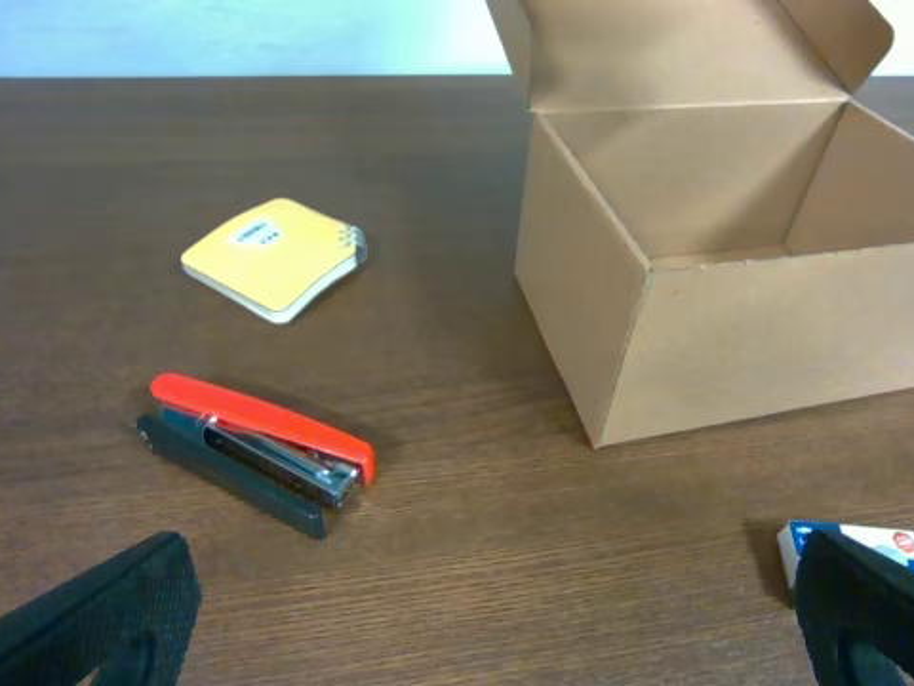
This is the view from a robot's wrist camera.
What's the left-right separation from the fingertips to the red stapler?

0.089 metres left, more or less.

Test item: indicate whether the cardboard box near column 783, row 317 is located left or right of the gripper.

My answer: right.

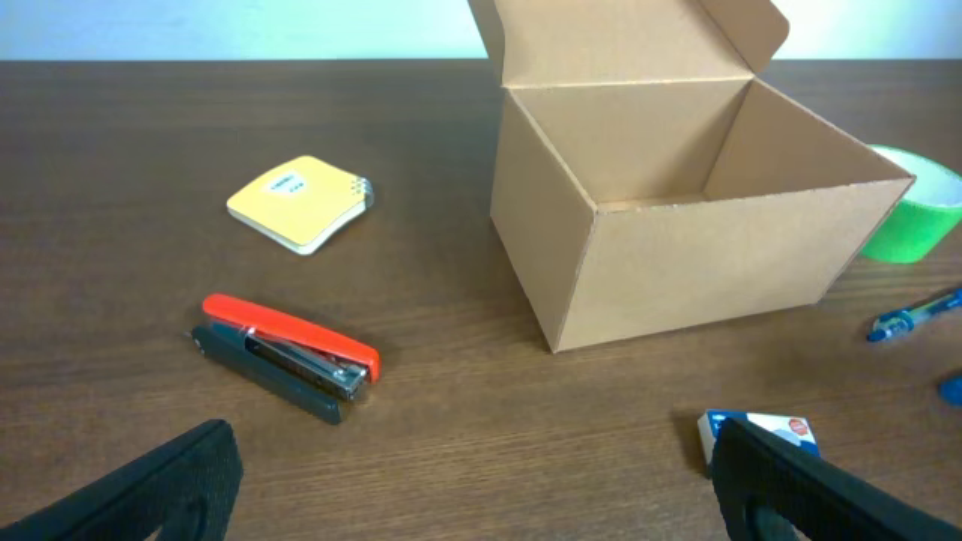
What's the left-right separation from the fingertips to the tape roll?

0.310 metres right, more or less.

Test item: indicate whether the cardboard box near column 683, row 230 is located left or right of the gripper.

My answer: right.

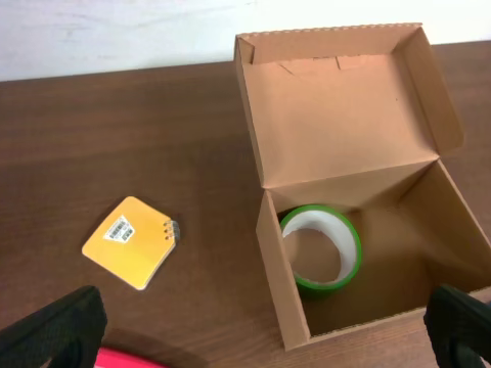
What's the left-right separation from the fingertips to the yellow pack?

0.149 metres left, more or less.

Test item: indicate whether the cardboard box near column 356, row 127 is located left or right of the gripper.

My answer: right.

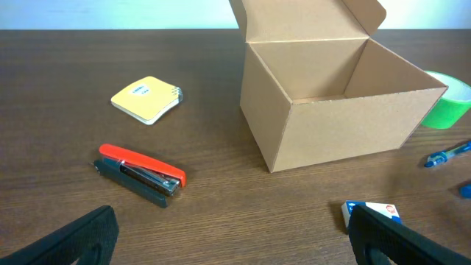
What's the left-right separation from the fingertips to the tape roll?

0.310 metres right, more or less.

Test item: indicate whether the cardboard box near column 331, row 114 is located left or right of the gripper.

My answer: right.

